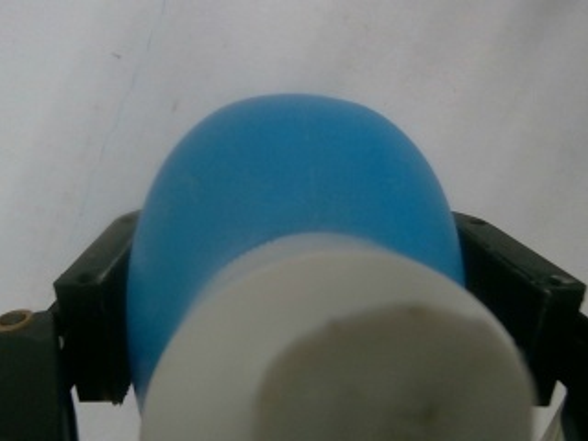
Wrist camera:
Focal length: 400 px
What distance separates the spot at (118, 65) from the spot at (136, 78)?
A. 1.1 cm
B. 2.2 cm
A
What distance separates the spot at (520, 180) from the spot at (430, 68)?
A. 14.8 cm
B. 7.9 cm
B
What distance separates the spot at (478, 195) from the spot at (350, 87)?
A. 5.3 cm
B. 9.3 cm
B
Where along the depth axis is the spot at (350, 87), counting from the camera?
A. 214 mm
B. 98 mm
A
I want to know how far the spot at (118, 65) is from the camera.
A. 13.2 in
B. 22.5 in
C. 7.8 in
C
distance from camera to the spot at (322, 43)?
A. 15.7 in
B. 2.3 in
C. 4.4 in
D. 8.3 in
D
